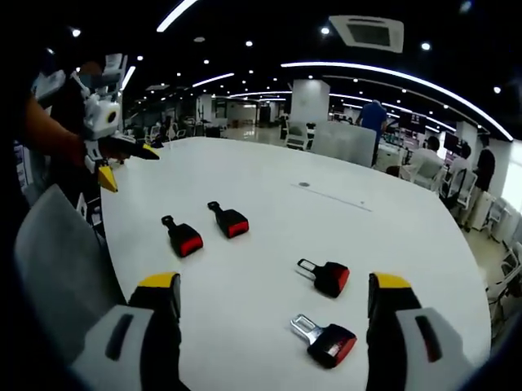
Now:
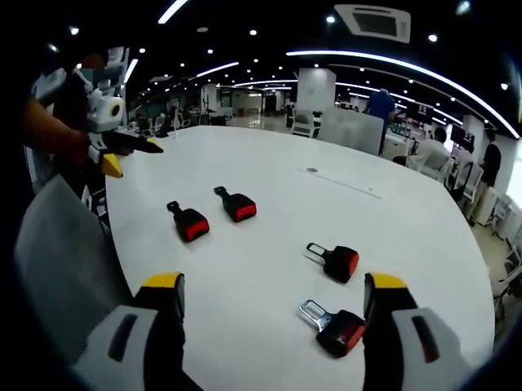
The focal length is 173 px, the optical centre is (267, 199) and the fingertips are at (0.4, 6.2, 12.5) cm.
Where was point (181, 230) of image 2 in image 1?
[175, 244]
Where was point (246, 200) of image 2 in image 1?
[239, 216]
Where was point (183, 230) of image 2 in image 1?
[178, 245]
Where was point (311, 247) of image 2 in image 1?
[302, 263]
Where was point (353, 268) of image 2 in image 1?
[343, 283]
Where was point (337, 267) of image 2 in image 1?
[327, 282]
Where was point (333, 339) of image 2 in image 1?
[323, 352]
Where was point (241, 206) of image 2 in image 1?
[234, 222]
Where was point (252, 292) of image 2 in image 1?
[245, 306]
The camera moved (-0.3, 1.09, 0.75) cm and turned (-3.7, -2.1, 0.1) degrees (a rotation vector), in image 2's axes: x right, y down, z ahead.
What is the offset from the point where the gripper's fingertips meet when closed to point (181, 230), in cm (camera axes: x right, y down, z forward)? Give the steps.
In image 1: (175, 244)
Lens distortion: too large to triangulate
Depth by eye ≈ 27.1 cm
Right of the camera ≈ -15.0 cm
Down from the camera ≈ 5.3 cm
Offset = (right, down, depth) − fingertips = (-15.0, 5.3, 27.1) − (0.4, 6.2, 12.5) = (-15.4, -0.9, 14.6) cm
If I closed now, would that point be between the fingertips? no
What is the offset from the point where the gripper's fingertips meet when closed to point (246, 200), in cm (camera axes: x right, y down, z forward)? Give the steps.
In image 1: (239, 216)
Lens distortion: small
Without the rotation = (239, 216) rotated by (3.7, 2.1, -0.1) degrees = (246, 205)
Parallax in y = 205 − 200 = 5 px, too small to triangulate
Depth by eye ≈ 34.6 cm
Right of the camera = (x − centre x) × depth / focal length = (246 − 267) × 34.6 / 173 = -4.2 cm
Down from the camera = (y − centre y) × depth / focal length = (200 − 199) × 34.6 / 173 = 0.2 cm
Offset = (right, down, depth) − fingertips = (-4.2, 0.2, 34.6) − (0.4, 6.2, 12.5) = (-4.6, -6.0, 22.1) cm
If I closed now, would that point be between the fingertips? no
